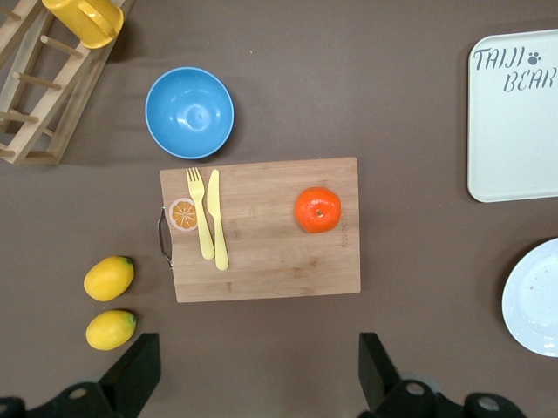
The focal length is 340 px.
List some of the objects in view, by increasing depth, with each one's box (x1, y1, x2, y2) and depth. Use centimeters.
yellow mug: [42, 0, 124, 49], 45.2 cm
orange tomato: [295, 187, 341, 233], 52.0 cm
blue bowl: [145, 67, 234, 159], 55.0 cm
white plate: [467, 30, 558, 202], 56.0 cm
yellow lemon: [84, 256, 134, 301], 56.2 cm
yellow fork: [187, 168, 214, 260], 56.8 cm
yellow knife: [207, 170, 228, 271], 57.1 cm
wooden mug rack: [0, 0, 114, 165], 57.3 cm
yellow lemon: [85, 309, 136, 350], 57.8 cm
orange slice: [168, 198, 197, 232], 57.8 cm
wooden cutting board: [160, 158, 360, 302], 59.2 cm
white plate: [502, 239, 558, 357], 60.8 cm

